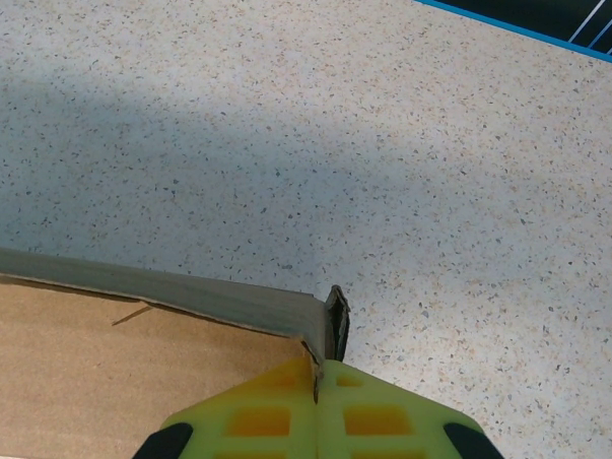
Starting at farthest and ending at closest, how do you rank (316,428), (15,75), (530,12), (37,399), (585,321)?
1. (530,12)
2. (15,75)
3. (585,321)
4. (37,399)
5. (316,428)

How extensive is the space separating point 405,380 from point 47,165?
1.010ft

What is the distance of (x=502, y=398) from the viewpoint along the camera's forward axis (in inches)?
10.07

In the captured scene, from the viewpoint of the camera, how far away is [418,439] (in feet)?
0.193

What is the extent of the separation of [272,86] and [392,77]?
0.103 metres

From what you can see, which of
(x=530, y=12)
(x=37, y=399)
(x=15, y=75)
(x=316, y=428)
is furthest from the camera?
(x=530, y=12)

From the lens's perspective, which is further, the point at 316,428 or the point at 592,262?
the point at 592,262

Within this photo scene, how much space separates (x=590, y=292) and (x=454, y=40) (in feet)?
0.789

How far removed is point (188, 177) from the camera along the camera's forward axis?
0.305 meters

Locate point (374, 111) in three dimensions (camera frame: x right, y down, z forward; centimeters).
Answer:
(5.6, -9.8, 33.0)

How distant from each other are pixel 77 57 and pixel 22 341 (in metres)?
0.250

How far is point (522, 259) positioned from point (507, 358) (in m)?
0.073

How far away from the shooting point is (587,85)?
34.3cm

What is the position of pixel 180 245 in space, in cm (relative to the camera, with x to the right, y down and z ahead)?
(-9.1, 1.1, 28.7)

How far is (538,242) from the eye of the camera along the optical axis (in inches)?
11.54

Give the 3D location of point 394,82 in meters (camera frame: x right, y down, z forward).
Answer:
(0.076, -0.126, 0.340)

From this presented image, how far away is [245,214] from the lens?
0.296 metres

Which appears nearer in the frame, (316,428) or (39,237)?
(316,428)

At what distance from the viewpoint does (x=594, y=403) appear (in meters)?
0.256

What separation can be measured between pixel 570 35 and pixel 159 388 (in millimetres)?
451

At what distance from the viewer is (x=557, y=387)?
259 millimetres

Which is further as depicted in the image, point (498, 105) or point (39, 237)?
point (498, 105)

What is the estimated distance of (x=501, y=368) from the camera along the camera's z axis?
262 millimetres
